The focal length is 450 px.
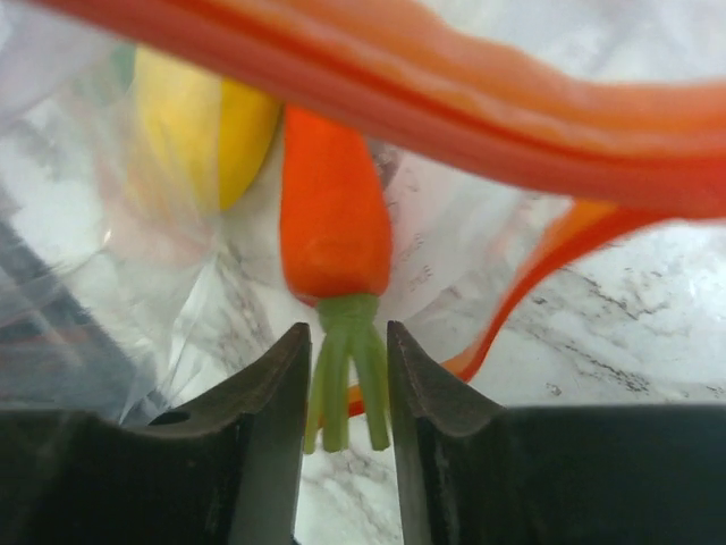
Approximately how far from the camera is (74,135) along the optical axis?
26.9 cm

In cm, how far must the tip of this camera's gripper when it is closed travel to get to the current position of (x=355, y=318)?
0.6

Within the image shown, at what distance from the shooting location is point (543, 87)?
168 millimetres

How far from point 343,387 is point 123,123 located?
20.5 cm

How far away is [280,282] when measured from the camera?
0.726ft

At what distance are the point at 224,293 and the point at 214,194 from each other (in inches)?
2.15

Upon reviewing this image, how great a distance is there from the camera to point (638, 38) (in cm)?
15.5

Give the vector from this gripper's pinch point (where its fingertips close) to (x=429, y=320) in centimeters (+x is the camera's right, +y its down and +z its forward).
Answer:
(3.3, 0.0, 4.4)

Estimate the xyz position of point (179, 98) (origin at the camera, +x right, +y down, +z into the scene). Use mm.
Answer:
(-79, -74, 186)

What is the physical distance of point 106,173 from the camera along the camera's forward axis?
0.854 feet

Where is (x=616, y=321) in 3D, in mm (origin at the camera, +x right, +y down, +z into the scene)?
(94, 18, 165)

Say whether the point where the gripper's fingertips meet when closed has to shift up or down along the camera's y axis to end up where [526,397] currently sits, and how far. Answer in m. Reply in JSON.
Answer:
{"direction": "down", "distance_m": 0.030}

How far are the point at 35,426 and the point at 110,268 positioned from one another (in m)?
0.27

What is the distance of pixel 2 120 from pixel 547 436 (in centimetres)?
37.8

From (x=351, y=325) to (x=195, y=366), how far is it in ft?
0.45

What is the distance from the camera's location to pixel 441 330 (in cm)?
19.1

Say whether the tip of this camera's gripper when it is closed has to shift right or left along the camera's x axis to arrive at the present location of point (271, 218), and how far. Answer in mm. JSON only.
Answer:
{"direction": "left", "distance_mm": 41}

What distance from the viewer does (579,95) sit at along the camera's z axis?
0.16 metres

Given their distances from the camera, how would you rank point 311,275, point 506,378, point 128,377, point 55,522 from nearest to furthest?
point 55,522, point 311,275, point 506,378, point 128,377

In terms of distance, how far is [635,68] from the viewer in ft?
0.51

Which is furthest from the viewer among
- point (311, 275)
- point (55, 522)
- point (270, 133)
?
point (270, 133)

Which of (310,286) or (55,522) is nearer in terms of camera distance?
(55,522)

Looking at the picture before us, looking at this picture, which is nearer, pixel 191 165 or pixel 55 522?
pixel 55 522

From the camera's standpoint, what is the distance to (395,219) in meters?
0.20

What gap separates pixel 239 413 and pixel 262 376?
2.2 centimetres

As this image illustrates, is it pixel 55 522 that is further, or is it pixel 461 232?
pixel 461 232

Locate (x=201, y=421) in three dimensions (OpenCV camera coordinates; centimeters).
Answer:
(-2.7, 2.4, 7.1)
